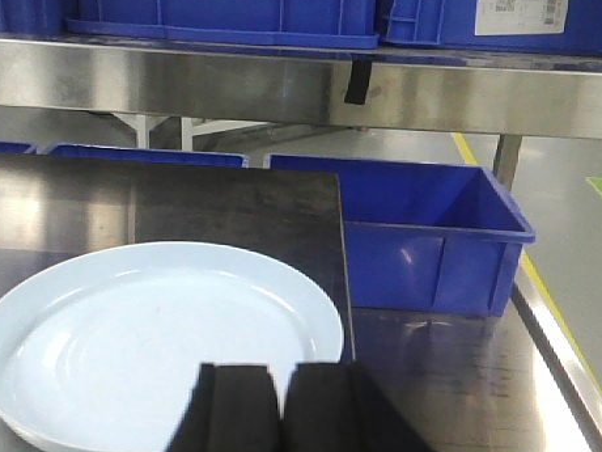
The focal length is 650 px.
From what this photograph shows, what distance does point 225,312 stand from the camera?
393 millimetres

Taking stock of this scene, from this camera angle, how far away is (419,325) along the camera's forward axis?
1128 millimetres

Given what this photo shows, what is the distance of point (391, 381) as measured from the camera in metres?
0.994

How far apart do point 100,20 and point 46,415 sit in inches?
22.16

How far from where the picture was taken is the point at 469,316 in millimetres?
1155

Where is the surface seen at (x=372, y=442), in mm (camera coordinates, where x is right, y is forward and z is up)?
(10, 91, -30)

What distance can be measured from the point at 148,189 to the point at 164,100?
9.5 cm

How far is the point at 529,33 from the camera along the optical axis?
75.4 centimetres

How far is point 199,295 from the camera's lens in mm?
407

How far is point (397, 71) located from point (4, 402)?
42.2 cm

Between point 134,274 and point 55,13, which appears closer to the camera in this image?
point 134,274

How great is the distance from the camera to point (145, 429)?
0.995ft

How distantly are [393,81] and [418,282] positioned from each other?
60.4 centimetres

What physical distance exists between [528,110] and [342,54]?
0.171 m

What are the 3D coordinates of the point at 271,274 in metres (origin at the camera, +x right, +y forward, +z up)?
(-0.019, 0.412, -0.031)

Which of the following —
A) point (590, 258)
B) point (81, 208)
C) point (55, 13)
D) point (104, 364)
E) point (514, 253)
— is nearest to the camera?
point (104, 364)

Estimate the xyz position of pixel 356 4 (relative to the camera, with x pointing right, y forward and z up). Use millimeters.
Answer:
(63, 751, 253)

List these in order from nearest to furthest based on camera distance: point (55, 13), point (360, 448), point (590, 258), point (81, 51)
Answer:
1. point (360, 448)
2. point (81, 51)
3. point (55, 13)
4. point (590, 258)

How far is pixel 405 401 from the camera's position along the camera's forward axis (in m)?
0.957

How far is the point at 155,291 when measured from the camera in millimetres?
408

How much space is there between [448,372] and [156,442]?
0.786 metres

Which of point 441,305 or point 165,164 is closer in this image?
point 165,164

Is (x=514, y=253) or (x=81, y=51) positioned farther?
(x=514, y=253)
